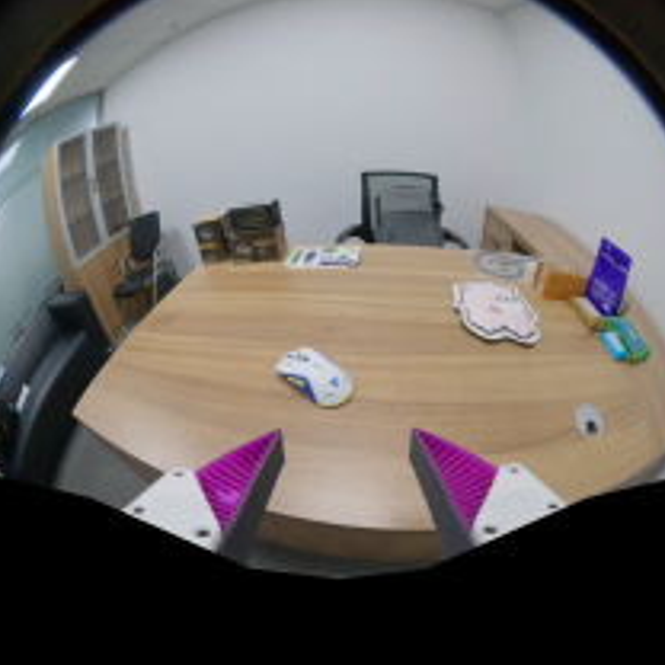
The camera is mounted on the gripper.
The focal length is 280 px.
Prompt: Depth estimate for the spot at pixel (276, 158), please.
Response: 160.7 centimeters

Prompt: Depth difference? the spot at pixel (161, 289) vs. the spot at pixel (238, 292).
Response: 145.0 centimeters

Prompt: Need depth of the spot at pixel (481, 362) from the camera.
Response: 40.7 centimeters

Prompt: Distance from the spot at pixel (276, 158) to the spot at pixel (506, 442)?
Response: 196.5 centimeters

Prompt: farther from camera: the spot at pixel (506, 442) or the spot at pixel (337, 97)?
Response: the spot at pixel (337, 97)

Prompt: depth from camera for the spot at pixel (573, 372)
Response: 35.1 centimeters

